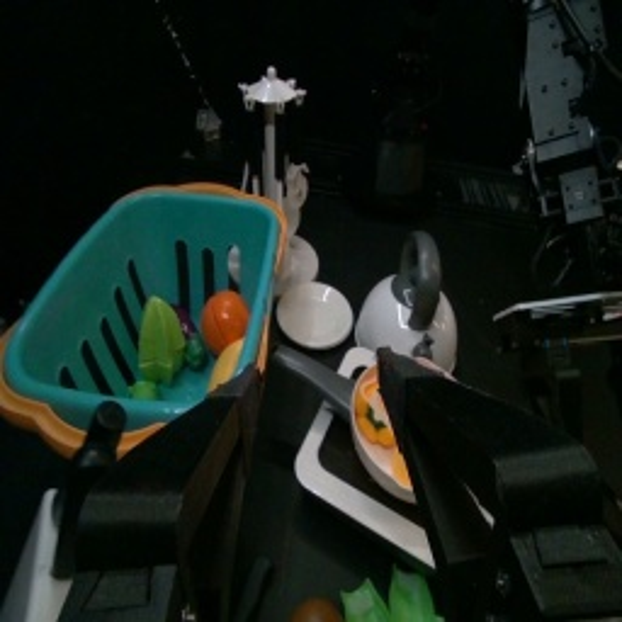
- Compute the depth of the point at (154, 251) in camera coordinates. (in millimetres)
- around 359 millimeters
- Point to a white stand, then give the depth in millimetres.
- (273, 98), 380 millimeters
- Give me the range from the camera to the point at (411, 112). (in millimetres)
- around 551 millimeters
